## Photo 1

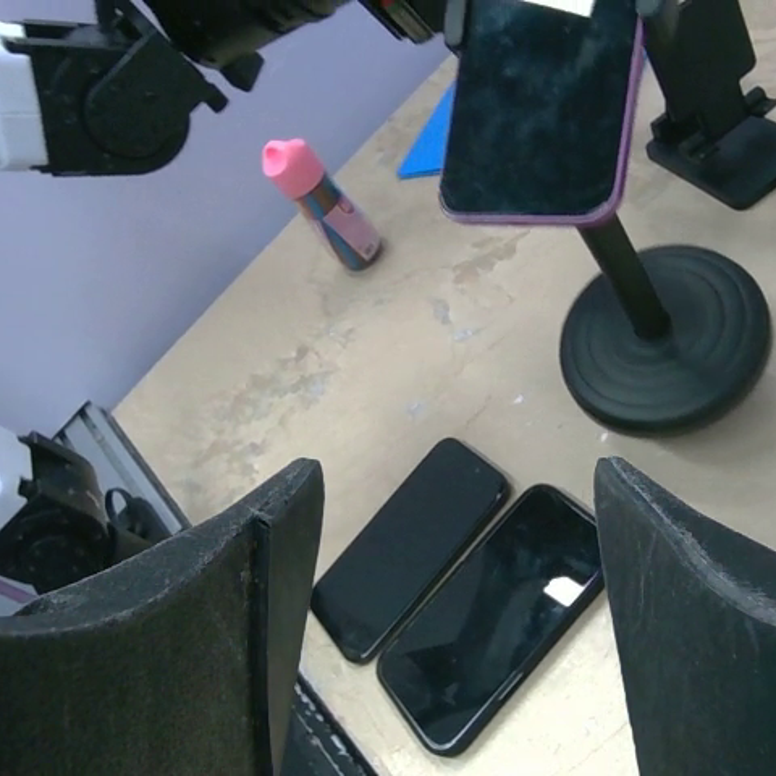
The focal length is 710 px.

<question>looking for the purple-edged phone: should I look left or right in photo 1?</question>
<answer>right</answer>
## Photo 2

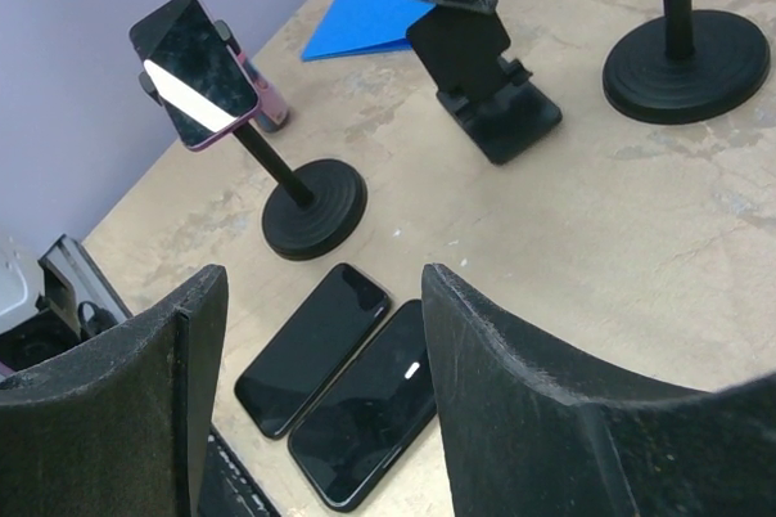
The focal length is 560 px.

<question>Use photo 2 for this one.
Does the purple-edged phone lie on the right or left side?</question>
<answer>left</answer>
